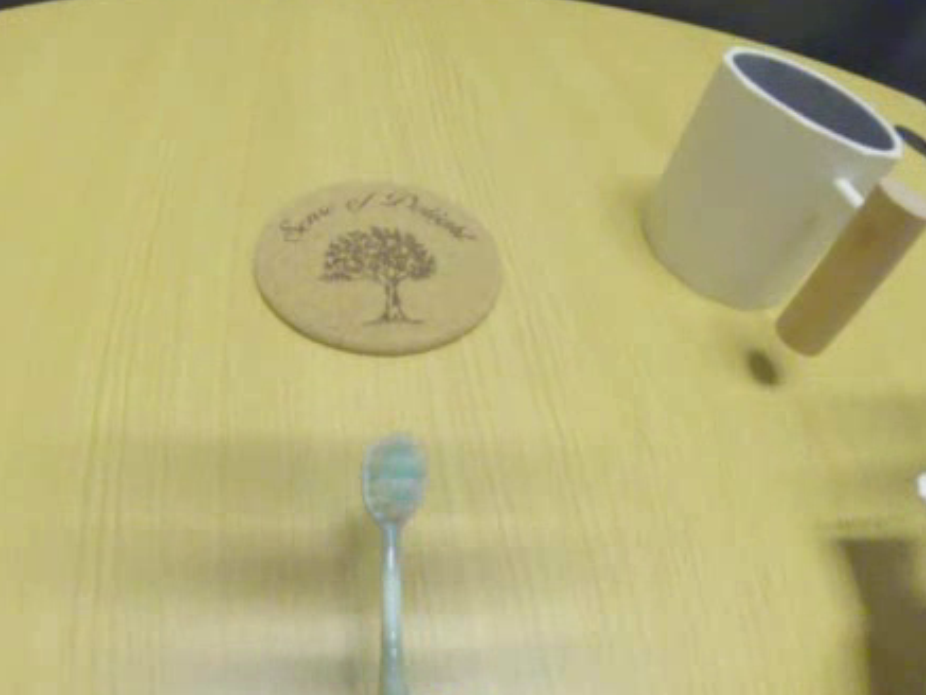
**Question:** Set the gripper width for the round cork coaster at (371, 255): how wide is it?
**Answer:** The round cork coaster at (371, 255) is approximately 3.7 inches in width.

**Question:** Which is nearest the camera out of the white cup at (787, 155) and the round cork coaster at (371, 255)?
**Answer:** The nearer to the camera, of the white cup at (787, 155) and the round cork coaster at (371, 255), is the white cup.

